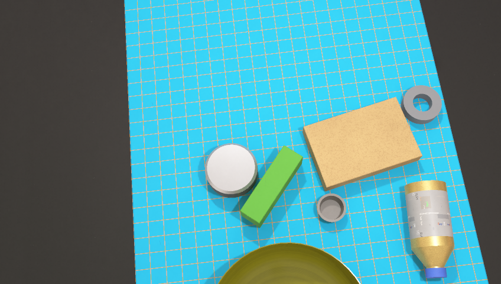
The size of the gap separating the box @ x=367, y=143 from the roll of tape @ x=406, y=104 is 1 centimeter.
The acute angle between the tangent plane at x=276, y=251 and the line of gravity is 29°.
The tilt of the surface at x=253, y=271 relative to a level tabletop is 40°.
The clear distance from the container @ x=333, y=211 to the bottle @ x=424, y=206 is 9 centimeters.
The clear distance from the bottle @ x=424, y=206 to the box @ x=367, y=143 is 4 centimeters.
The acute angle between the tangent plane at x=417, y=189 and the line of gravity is 52°.
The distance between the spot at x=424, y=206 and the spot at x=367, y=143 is 13 centimeters.
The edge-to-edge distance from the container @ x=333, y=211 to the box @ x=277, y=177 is 6 centimeters.
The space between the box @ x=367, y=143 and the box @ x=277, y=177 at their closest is 2 centimeters.
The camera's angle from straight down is 18°.
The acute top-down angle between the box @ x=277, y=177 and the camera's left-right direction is 56°.
